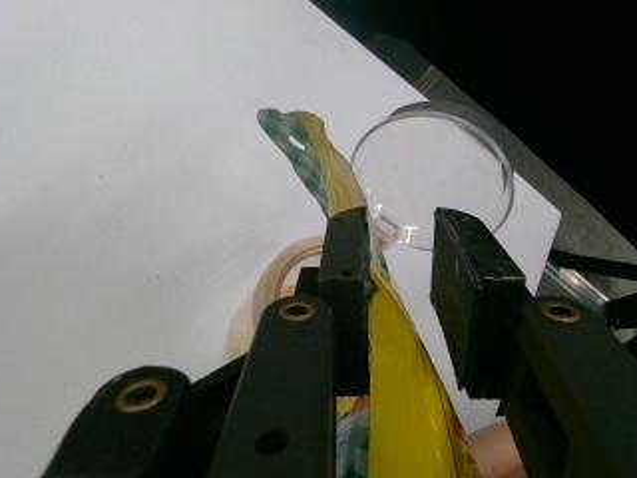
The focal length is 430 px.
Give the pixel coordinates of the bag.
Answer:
[405,379]

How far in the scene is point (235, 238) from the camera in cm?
31.7

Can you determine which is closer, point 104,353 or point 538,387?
point 538,387

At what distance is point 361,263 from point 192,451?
0.04 m

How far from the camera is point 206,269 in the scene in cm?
30.1

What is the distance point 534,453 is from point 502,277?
0.03 meters

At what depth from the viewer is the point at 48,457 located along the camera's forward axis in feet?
0.77

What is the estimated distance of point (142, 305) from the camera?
0.914 ft

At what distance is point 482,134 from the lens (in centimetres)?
17.8

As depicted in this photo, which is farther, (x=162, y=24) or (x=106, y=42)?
(x=162, y=24)

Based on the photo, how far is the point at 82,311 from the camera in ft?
0.88

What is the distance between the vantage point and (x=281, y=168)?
35.3 centimetres

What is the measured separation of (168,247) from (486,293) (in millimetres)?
258

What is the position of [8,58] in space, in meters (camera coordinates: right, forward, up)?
(-0.211, 0.314, 0.124)

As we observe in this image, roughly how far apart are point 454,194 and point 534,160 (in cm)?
130.1

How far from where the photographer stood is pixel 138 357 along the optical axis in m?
0.27

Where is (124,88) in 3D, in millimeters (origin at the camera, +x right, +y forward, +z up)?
(-144, 334, 113)

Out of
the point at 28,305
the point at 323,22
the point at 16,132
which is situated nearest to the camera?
the point at 28,305
